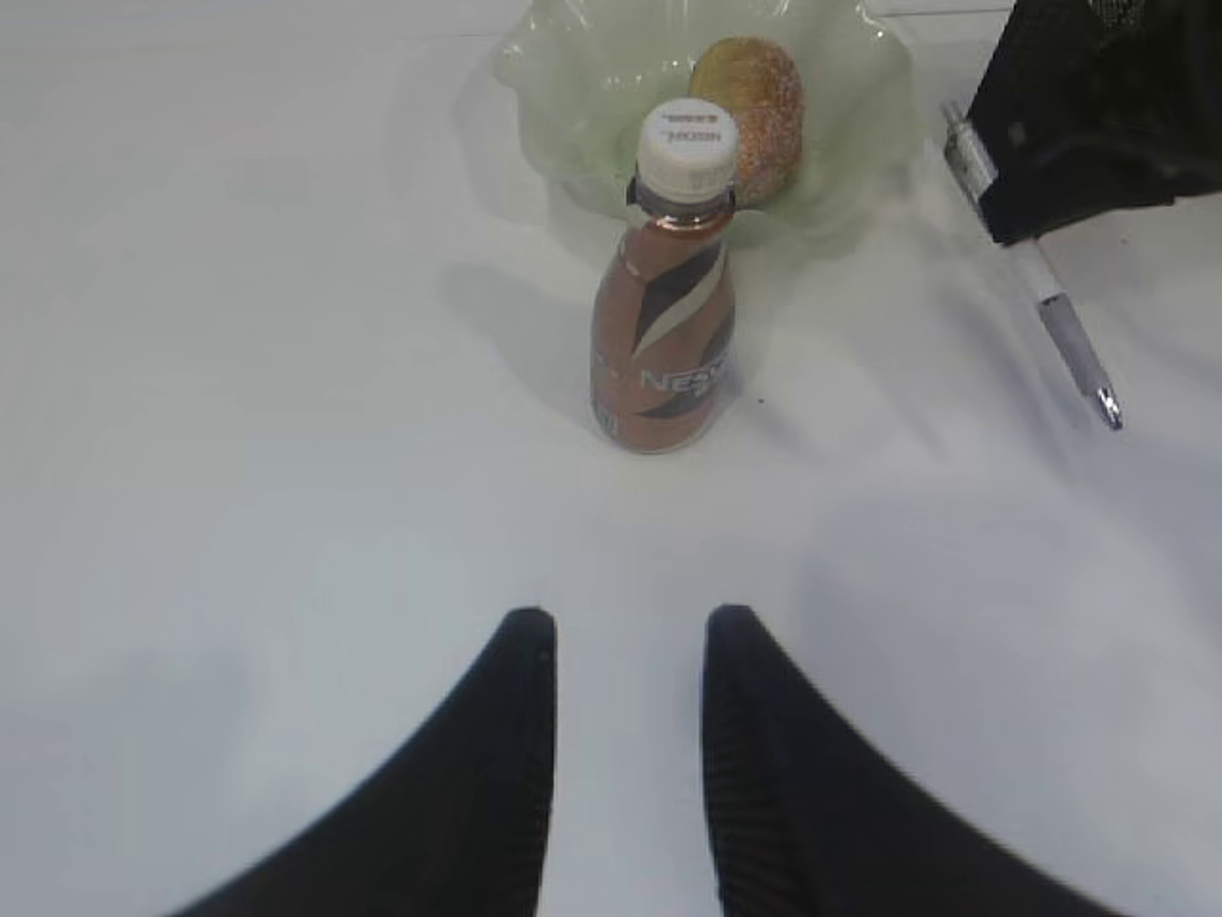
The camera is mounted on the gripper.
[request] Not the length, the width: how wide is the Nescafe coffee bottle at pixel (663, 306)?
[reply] 4.6 centimetres
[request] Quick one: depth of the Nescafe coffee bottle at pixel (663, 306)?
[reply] 34.4 centimetres
